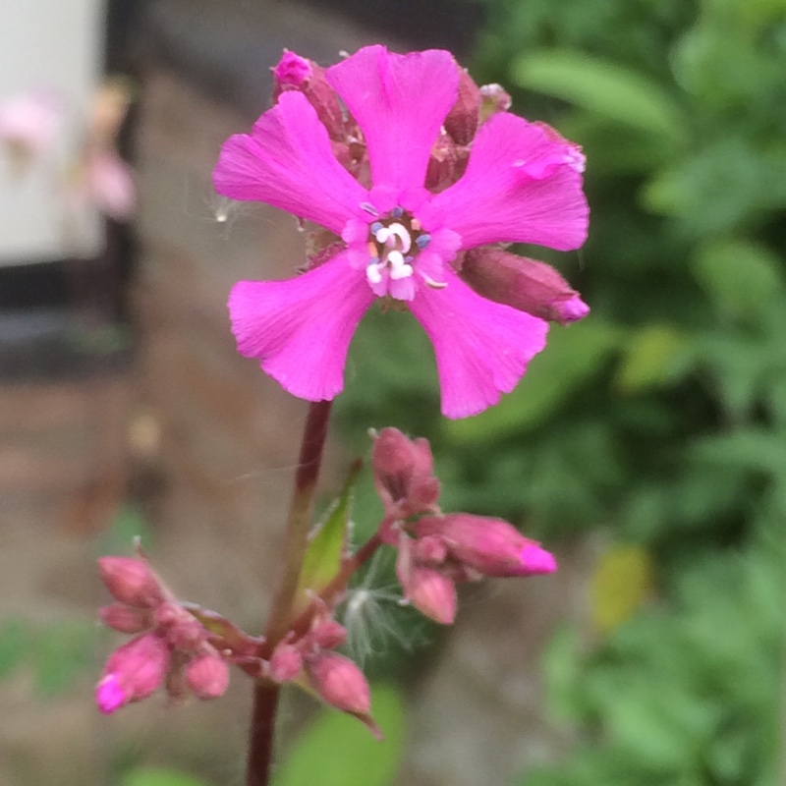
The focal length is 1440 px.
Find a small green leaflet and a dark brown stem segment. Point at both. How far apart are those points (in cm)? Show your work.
Small green leaflet: pixel (327, 545), depth ≈ 9.2 cm
Dark brown stem segment: pixel (300, 517), depth ≈ 8.7 cm
Offset across the image ≈ 0.3 cm
Depth offset = 9.2 - 8.7 = 0.5 cm
Distance = sqrt(offset across the image^2 + depth offset^2) = sqrt(0.3^2 + 0.5^2) = 0.6 cm
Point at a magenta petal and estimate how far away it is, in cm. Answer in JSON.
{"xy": [517, 190], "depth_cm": 7.8}
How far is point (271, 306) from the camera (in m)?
0.077
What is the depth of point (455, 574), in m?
0.090
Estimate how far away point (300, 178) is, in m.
0.078
